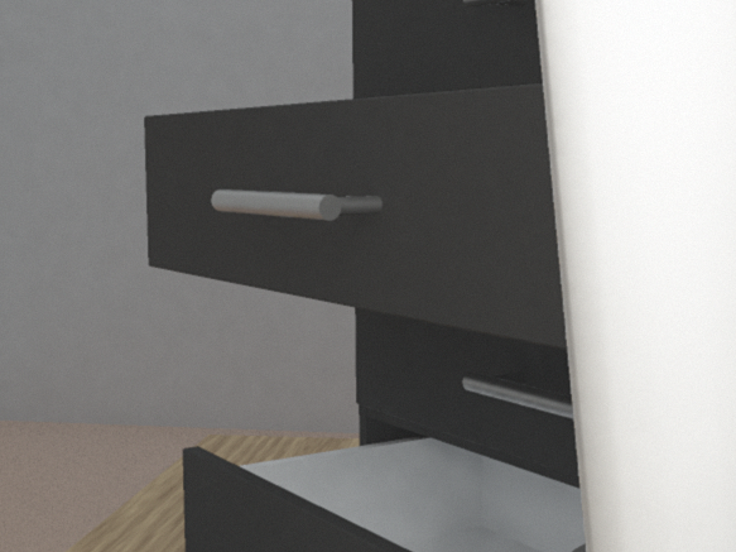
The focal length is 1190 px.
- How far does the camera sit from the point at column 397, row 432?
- 88.1 cm
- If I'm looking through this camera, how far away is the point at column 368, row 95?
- 81.5 cm
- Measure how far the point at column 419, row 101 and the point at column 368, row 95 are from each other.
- 32.7 cm
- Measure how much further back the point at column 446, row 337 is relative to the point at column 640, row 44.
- 51.3 cm
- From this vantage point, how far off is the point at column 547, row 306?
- 43.2 cm
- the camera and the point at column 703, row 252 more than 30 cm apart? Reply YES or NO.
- NO
